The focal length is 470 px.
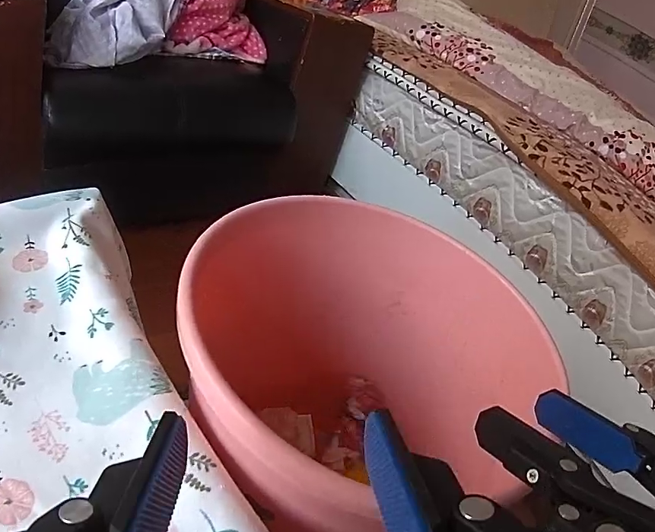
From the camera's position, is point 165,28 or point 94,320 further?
point 165,28

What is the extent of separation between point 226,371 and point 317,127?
937mm

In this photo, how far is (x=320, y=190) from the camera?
4.139 feet

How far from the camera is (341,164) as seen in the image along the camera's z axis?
1.25m

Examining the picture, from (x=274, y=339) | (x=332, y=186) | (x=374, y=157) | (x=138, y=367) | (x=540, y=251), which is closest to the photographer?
(x=138, y=367)

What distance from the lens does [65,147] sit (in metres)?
0.76

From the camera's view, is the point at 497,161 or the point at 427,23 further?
the point at 427,23

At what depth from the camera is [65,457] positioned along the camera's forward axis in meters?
0.17

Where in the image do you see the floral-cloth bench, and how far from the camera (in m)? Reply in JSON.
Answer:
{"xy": [2, 367], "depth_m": 0.185}

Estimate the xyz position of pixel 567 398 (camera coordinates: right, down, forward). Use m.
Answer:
(0.113, 0.058, 0.191)

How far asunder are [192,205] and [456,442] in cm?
87.5

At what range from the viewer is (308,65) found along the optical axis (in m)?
1.00

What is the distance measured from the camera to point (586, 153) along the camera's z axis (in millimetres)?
900

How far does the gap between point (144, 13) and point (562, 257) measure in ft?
3.15

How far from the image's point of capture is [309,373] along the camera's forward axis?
0.38 m

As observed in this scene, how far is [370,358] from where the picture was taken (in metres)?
0.38

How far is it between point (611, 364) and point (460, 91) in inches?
25.33

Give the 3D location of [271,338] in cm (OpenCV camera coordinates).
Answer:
(-4.0, 5.2, 33.3)
